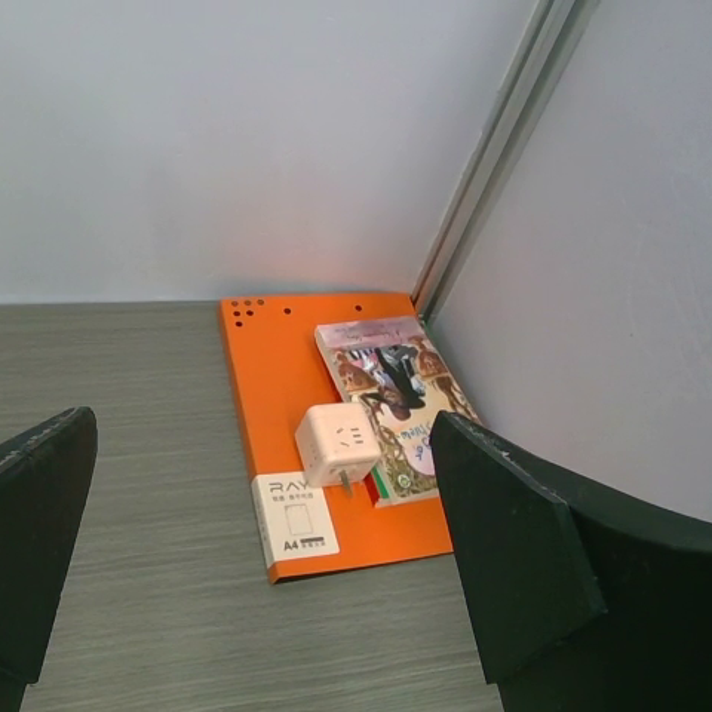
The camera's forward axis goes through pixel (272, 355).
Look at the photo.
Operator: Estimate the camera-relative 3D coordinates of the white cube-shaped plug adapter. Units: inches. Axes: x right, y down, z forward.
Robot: 2.2, 3.1, 19.7
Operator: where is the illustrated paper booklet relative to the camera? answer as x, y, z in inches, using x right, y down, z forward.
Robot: 4.9, 1.8, 22.7
